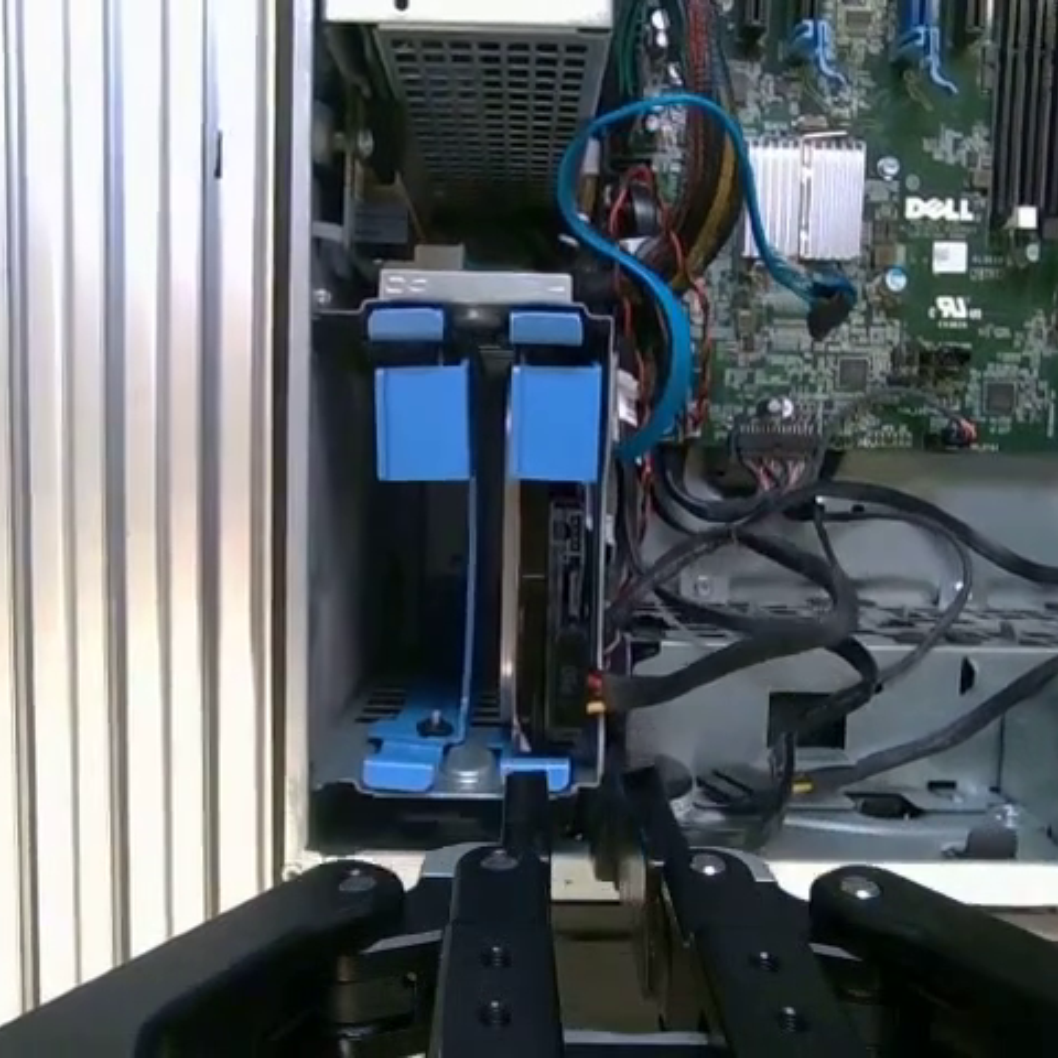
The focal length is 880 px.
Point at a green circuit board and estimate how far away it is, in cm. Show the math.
Location: (1034, 329)
Edge pixels: (959, 412), (970, 46)
Size in the image = √((970 − 959)² + (412 − 46)²) = 366 px
Real size ≈ 13.7 cm
Depth = focal length × real size ÷ size in the image = 880 × 13.7 ÷ 366 = 32.9 cm
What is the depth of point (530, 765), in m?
0.20
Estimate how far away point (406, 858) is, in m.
0.20
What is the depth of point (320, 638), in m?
0.22
